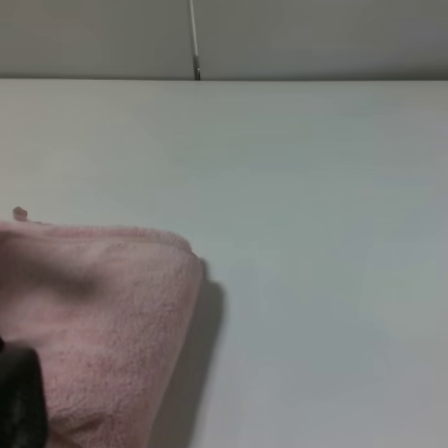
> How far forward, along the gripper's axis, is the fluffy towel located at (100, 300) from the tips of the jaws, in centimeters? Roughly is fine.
Approx. 26 centimeters.
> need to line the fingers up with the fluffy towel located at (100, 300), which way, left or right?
Left.
